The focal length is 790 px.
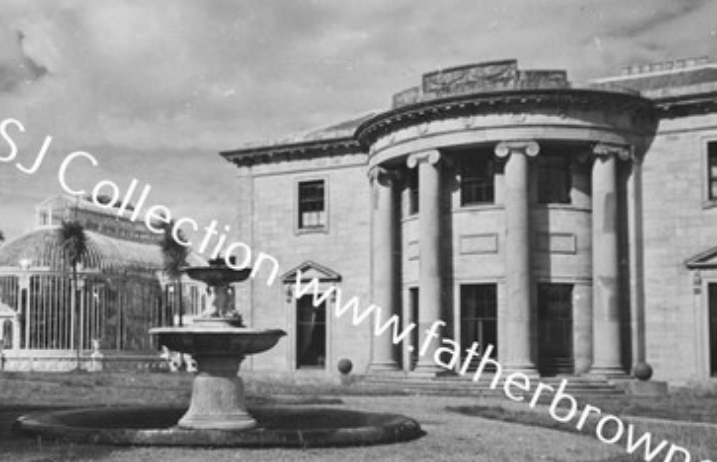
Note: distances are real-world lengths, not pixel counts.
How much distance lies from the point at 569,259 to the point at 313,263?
29.6ft

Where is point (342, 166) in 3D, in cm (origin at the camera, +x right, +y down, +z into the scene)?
(-61, -236, 2954)

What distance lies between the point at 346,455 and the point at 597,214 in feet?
58.1

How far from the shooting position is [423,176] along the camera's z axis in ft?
83.0

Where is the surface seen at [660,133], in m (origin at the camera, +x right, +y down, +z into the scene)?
(9.18, -2.97, 25.68)

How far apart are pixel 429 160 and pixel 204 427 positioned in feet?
53.8

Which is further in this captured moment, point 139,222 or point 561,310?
point 139,222

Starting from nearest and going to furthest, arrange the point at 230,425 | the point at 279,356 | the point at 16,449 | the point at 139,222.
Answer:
the point at 16,449
the point at 230,425
the point at 279,356
the point at 139,222

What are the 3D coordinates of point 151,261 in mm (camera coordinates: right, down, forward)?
(-10005, 1471, 37499)

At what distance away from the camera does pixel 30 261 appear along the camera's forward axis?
32055mm

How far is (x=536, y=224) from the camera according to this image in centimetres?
2511

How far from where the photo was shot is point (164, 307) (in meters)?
35.1

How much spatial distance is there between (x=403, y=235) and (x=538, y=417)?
13341 millimetres

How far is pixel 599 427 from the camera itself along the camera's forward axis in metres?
13.2

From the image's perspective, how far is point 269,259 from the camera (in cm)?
2957

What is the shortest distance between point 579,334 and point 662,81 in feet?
31.5

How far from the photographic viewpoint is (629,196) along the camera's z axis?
25409mm

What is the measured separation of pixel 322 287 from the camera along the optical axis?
95.1ft

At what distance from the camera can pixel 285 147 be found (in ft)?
97.6

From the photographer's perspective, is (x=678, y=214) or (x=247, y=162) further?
(x=247, y=162)

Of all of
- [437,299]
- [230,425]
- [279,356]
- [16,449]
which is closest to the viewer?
[16,449]

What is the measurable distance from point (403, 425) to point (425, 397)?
10.1m
